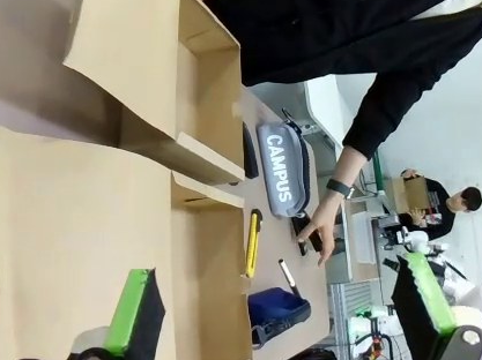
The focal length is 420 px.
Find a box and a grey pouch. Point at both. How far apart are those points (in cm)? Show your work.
Box: pixel (146, 39), depth: about 42.2 cm
Grey pouch: pixel (284, 157), depth: about 95.2 cm
Offset in the image plane: about 21.5 cm
Depth offset = 95.2 - 42.2 = 53.0 cm
Distance = sqrt(offset in the image plane^2 + depth offset^2) = sqrt(21.5^2 + 53.0^2) = 57.2 cm
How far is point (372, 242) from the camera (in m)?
2.36
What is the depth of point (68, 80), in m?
0.43
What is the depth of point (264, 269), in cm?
82.3
